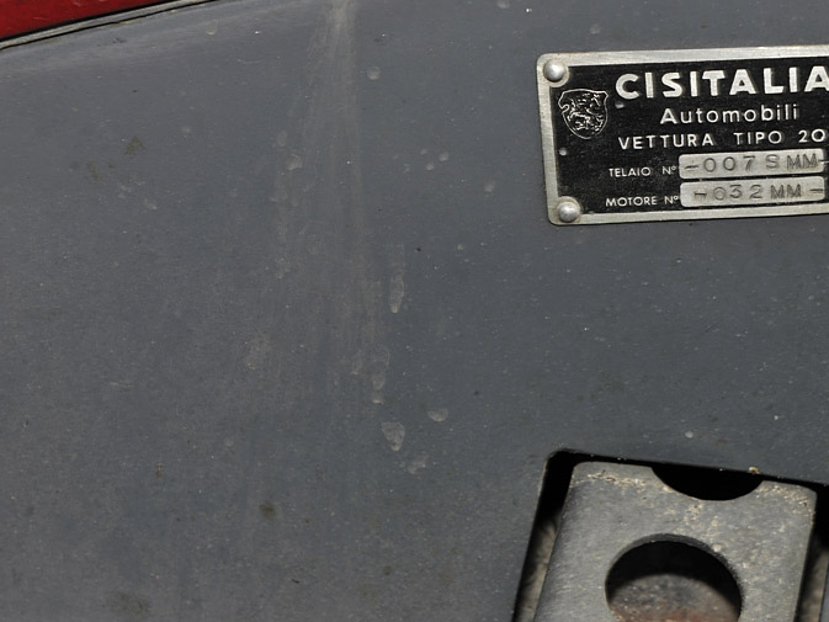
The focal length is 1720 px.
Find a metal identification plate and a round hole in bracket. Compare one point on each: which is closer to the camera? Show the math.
Metal identification plate: at (710, 132), depth ≈ 36.4 cm
Round hole in bracket: at (706, 480), depth ≈ 40.1 cm
Depths: 36.4 < 40.1
Closer to the camera: metal identification plate
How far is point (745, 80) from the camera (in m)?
0.360
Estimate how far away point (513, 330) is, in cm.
37.2
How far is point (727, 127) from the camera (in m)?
0.364
